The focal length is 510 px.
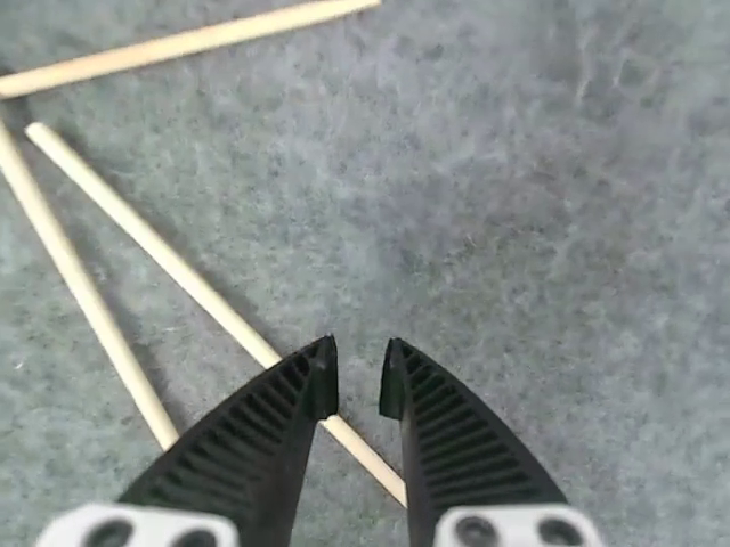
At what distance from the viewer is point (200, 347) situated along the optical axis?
0.525ft

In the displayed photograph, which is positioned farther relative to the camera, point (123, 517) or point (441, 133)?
point (441, 133)

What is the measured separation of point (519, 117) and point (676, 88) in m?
0.052

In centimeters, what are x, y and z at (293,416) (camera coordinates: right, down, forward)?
(-1.6, 2.8, 10.0)

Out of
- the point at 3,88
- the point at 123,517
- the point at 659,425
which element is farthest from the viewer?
the point at 659,425

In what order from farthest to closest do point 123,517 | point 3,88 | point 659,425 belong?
point 659,425 > point 3,88 > point 123,517

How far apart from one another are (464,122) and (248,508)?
12.6cm

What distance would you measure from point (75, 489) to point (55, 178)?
9.6 cm

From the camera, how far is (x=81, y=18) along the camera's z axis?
0.485 feet

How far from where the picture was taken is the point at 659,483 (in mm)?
179

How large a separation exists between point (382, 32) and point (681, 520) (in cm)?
19.4

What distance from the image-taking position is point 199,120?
15.4 centimetres

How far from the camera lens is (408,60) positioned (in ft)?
0.518

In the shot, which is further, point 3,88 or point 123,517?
point 3,88

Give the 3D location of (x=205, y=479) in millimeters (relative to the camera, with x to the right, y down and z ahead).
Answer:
(-28, 33, 84)

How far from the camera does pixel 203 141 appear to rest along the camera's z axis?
155 millimetres

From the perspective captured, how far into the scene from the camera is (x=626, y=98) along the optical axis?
16.3 cm

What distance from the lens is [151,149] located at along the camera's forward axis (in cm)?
15.3

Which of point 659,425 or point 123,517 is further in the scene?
point 659,425

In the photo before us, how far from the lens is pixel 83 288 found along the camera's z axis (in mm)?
150

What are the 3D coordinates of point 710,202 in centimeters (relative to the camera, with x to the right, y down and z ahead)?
(11.0, -2.4, 17.0)

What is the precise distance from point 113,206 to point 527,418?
0.477ft

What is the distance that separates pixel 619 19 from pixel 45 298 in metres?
0.195
